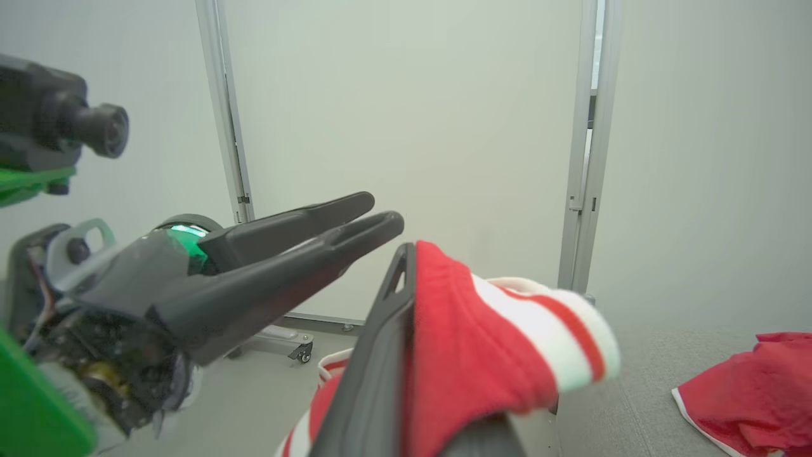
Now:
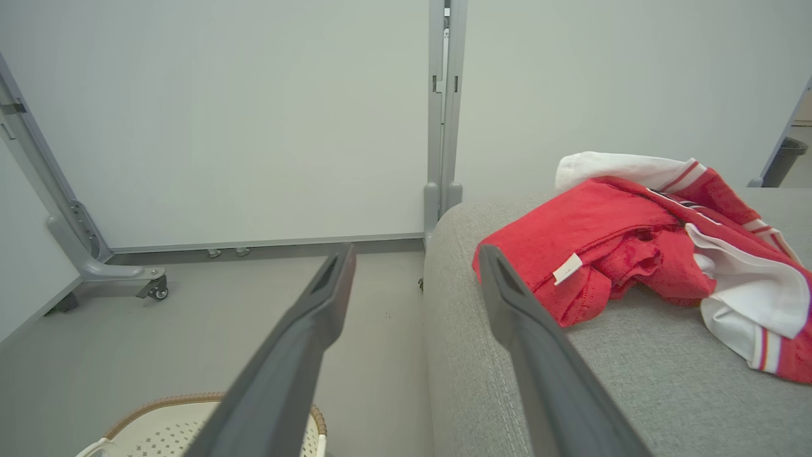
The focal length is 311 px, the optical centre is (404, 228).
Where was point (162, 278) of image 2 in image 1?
[310, 344]
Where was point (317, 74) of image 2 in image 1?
[464, 191]
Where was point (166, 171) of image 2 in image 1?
hidden
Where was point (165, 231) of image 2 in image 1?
[317, 303]
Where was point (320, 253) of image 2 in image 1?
hidden
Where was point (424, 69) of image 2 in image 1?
[563, 188]
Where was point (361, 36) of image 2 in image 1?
[506, 163]
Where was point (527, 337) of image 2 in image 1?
on the gripper
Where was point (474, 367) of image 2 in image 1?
out of view
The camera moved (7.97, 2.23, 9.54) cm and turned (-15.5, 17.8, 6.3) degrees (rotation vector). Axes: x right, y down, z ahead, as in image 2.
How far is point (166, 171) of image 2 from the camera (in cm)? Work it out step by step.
In image 1: hidden, so can't triangulate
Depth ≈ 79.4 cm
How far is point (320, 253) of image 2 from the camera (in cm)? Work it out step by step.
In image 1: hidden, so can't triangulate
Depth ≈ 98.5 cm
